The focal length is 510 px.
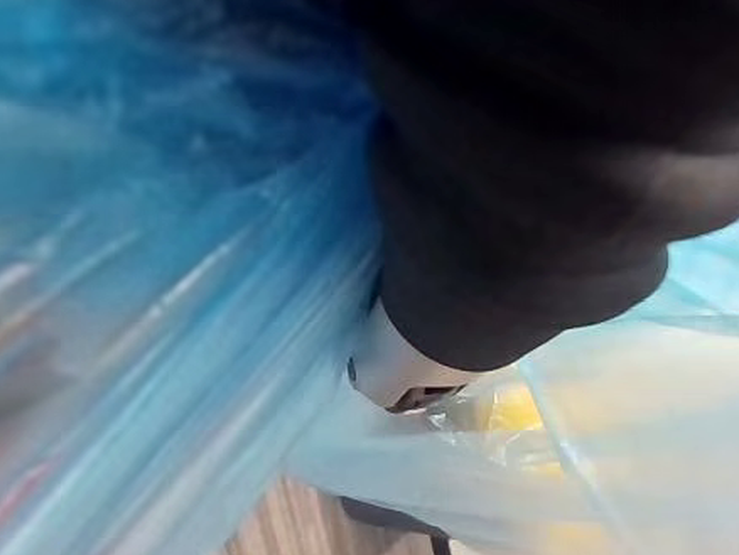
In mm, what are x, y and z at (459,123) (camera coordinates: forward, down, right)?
(70, -21, 12)

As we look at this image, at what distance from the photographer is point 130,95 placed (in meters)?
0.083

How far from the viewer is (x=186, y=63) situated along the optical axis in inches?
3.67

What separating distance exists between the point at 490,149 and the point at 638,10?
2.3 centimetres

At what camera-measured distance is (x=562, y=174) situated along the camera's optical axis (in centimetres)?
6.5

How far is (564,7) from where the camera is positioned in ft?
0.217

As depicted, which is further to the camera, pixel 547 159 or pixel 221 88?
pixel 221 88

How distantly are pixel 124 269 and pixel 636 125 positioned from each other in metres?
0.080

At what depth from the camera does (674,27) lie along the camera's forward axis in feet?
0.206

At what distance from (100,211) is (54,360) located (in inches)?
0.95

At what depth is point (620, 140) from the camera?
0.065 meters

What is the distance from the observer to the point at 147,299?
0.088 meters

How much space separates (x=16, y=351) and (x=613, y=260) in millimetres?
87

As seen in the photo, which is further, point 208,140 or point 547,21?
point 208,140

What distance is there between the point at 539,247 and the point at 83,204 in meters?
0.069

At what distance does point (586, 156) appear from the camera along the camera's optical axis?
0.065m

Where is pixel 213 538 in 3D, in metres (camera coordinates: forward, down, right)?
(0.170, 0.089, -0.053)

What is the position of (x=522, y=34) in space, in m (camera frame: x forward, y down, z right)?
(0.062, -0.029, 0.018)

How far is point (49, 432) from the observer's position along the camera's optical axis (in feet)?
0.265
